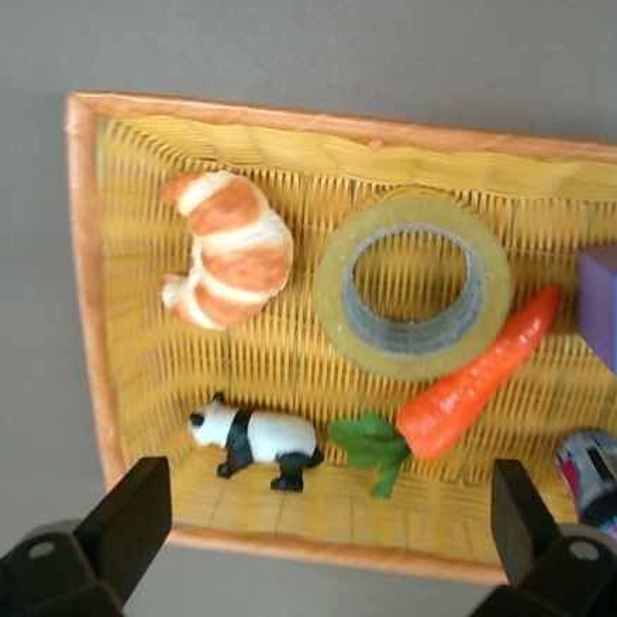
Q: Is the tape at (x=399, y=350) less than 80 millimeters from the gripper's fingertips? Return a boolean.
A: false
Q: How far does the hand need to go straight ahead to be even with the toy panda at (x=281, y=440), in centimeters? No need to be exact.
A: About 20 centimeters.
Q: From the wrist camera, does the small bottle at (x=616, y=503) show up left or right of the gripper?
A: Confirmed: right.
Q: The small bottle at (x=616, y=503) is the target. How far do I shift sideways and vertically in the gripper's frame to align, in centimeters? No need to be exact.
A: You'd move 16 centimeters right and 8 centimeters down.
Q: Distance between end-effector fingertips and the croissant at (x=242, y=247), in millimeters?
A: Looks like 176 millimeters.
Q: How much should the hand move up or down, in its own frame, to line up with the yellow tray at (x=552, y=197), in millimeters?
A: You'd move 101 millimeters up.
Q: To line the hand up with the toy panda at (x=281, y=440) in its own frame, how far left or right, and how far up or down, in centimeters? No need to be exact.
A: The gripper should go 5 centimeters left and 6 centimeters down.
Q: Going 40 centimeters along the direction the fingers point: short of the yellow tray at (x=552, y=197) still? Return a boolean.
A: false
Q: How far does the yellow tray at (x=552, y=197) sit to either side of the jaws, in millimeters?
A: My estimate is 126 millimeters right.
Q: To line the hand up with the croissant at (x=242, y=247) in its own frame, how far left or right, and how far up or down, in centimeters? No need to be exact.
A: The in-plane displacement from the gripper axis to the croissant at (x=242, y=247) amounts to 6 centimeters left and 7 centimeters up.
